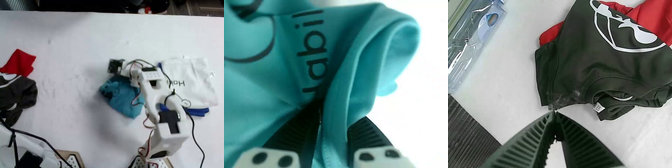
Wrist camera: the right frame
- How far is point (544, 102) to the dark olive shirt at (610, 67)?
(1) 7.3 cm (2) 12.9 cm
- (2)
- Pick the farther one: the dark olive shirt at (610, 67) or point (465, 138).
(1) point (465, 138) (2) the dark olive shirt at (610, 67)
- (1)
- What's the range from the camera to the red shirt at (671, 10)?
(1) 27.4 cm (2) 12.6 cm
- (1)
